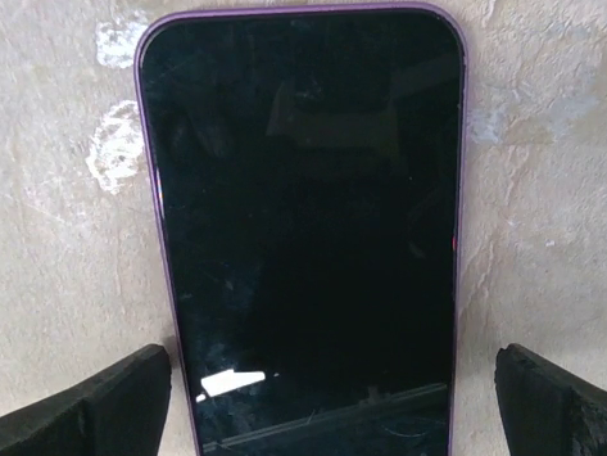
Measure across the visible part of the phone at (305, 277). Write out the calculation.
Physical size: about 7.0 cm
Opposite edges: (169, 283), (456, 272)
Size in the image = sqrt((456 - 169)^2 + (283 - 272)^2) = 287 px
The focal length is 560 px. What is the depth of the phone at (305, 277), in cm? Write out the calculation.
Depth = focal length * physical size / size in the image = 560 * 7.0 / 287 = 13.7 cm
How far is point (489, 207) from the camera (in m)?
0.137
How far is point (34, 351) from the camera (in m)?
0.151
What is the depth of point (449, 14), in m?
0.119
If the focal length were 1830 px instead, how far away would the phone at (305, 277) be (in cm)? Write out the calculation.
Depth = focal length * physical size / size in the image = 1830 * 7.0 / 287 = 44.6 cm
